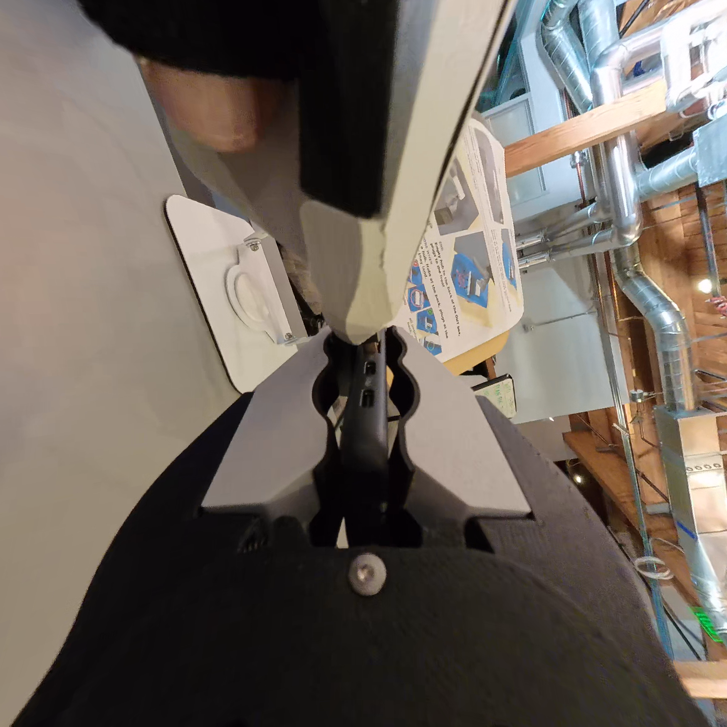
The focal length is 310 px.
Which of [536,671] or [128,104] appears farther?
[128,104]

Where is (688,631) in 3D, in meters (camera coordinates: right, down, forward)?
(4.416, 3.627, 4.207)

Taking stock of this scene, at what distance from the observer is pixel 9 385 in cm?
17.1

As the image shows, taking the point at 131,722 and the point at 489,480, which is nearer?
the point at 131,722

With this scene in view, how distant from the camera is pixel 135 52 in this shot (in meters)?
0.043

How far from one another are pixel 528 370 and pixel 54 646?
4892 millimetres

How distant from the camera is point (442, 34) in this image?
0.036 meters

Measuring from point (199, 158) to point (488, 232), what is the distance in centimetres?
42.7

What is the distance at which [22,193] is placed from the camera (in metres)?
0.199

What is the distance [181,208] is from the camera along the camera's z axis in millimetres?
325

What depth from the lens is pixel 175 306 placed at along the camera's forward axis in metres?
0.291

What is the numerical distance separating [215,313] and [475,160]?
1.245 feet

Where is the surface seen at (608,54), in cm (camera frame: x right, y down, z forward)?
(169.7, -213.5, 211.8)

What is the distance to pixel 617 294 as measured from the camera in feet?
11.027

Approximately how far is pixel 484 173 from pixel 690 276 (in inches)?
165.49

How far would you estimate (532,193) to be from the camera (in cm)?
335.4

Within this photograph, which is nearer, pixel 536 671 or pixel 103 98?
pixel 536 671

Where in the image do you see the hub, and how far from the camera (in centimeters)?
[365, 395], 9.2 centimeters
